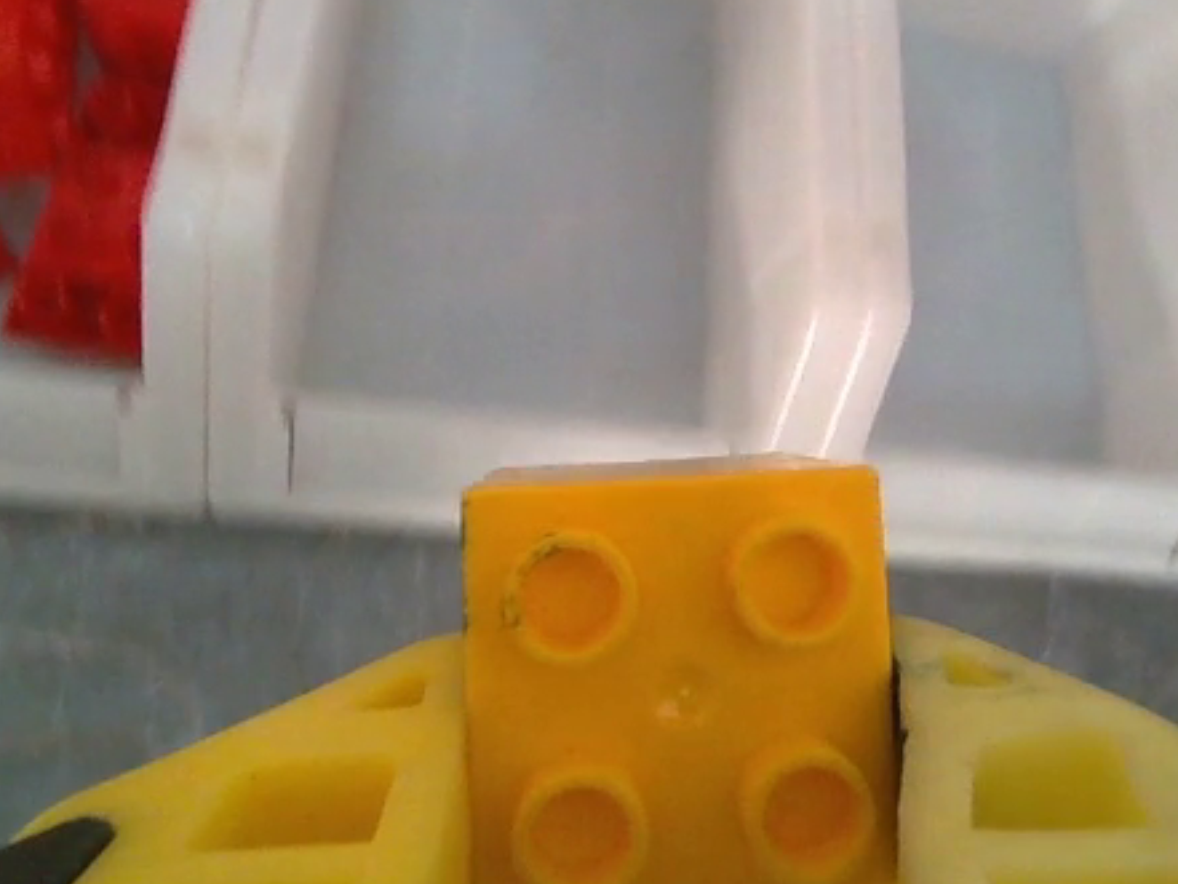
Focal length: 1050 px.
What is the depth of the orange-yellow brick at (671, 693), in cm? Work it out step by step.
Actual size: about 3.1 cm
Edge pixels: (468, 705), (887, 682)
Apparent size = sqrt((887 - 468)^2 + (705 - 682)^2) = 420 px
Distance from the camera = focal length * actual size / apparent size = 1050 * 3.1 / 420 = 7.8 cm
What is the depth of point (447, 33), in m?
0.291
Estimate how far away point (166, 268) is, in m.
0.181
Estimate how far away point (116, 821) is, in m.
0.062
